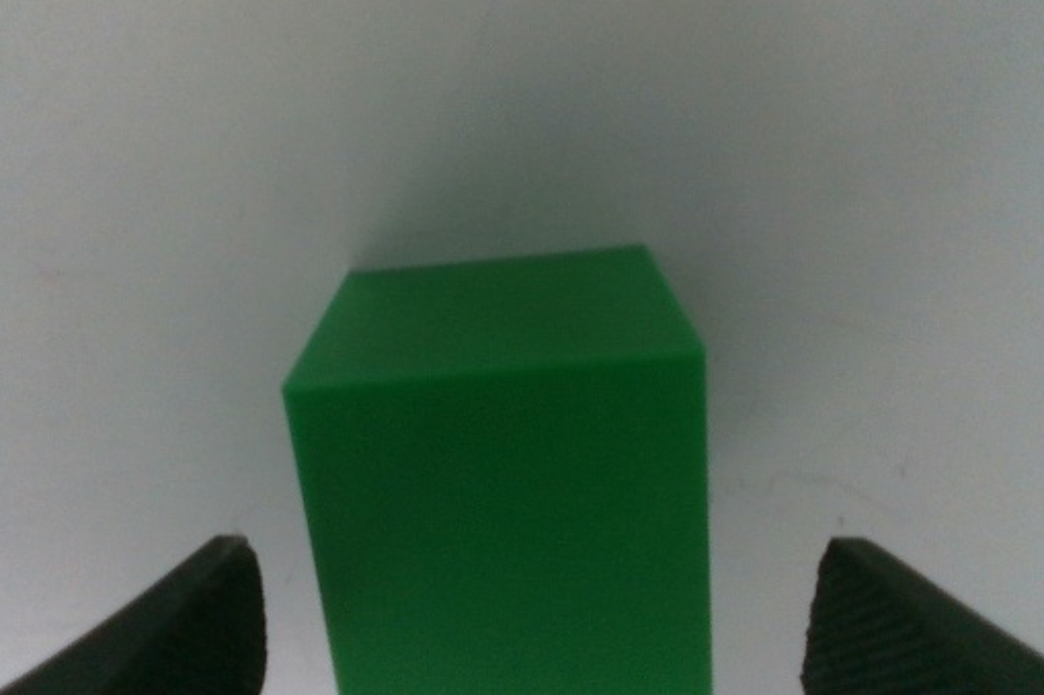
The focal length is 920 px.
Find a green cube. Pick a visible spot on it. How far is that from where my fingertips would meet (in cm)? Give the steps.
Where the fingertips would meet: at (531, 613), depth ≈ 11.9 cm
Green cube: at (495, 388), depth ≈ 10.4 cm
Ahead = object depth - fingertip depth = 10.4 - 11.9 = -1.5 cm
Right of the fingertips ≈ -0.5 cm
Down from the fingertips ≈ -2.9 cm
Total distance = √(ahead² + right² + down²) = √((-1.5)² + (-0.5)² + (-2.9)²) = 3.3 cm
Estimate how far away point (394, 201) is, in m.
0.147
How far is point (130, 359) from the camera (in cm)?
15.6
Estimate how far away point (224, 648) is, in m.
0.104
